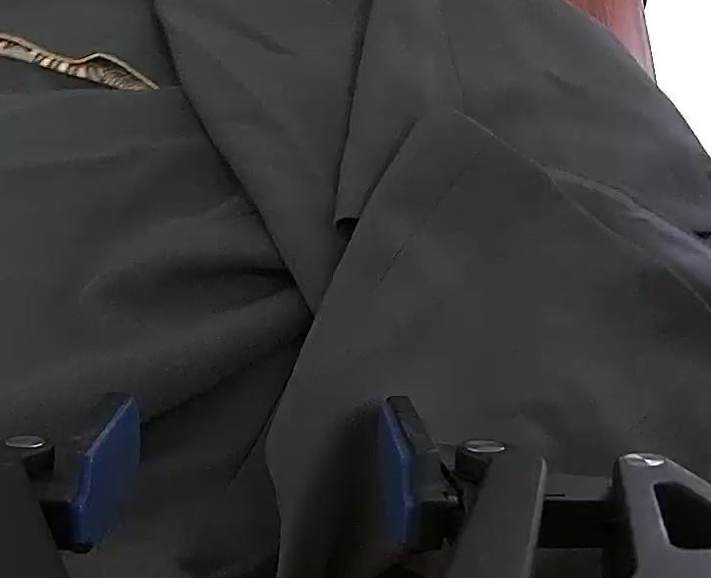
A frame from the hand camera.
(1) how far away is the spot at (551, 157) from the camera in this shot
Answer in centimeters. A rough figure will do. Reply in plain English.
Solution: Roughly 31 centimeters.
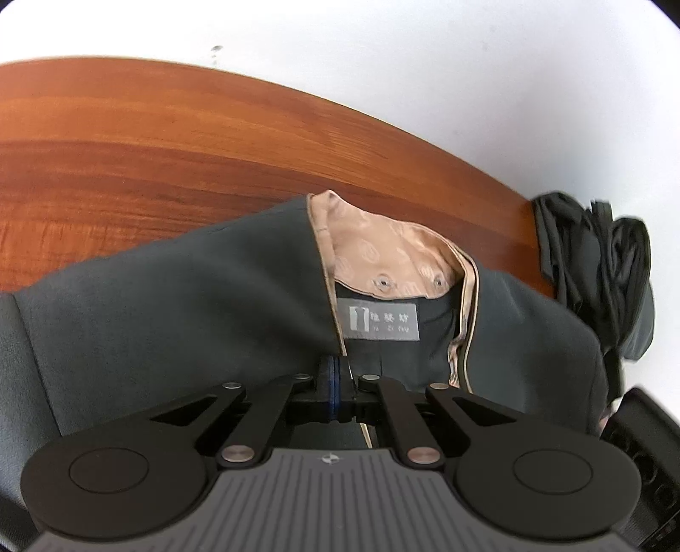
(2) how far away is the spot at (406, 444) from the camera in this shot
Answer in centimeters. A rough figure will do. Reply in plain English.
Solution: Roughly 6 centimeters.
